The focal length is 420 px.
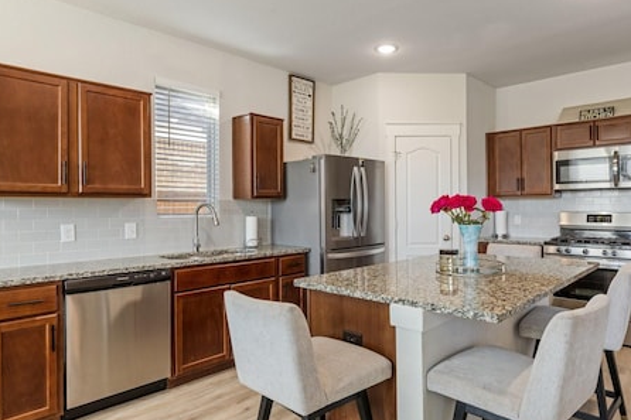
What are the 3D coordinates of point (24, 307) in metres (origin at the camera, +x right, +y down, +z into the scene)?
(-1.59, 0.54, 2.47)

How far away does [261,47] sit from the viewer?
3.87 m

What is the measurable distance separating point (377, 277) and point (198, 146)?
7.85 ft

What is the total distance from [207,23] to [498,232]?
3.79 metres

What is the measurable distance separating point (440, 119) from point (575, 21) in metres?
1.56

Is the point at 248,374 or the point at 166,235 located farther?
the point at 166,235

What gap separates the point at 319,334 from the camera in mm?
2145

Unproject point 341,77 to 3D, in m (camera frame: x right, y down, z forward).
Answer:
(0.31, -1.48, 4.71)

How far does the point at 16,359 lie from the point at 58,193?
1.00m

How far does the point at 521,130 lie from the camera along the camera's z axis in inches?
179

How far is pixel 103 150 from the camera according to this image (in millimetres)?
2990

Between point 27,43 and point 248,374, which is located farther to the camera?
point 27,43

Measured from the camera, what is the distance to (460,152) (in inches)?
176

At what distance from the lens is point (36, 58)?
3.05 m

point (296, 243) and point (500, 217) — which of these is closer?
point (296, 243)

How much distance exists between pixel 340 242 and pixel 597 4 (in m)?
2.71

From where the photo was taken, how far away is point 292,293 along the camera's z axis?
380cm

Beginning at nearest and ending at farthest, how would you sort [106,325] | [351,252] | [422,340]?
[422,340] → [106,325] → [351,252]

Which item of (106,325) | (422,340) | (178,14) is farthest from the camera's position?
(178,14)

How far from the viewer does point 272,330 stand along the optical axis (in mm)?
1485

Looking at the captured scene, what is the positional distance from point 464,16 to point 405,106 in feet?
4.74

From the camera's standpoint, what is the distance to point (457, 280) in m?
2.03

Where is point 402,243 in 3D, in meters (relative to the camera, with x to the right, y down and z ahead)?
(0.96, 0.37, 4.52)
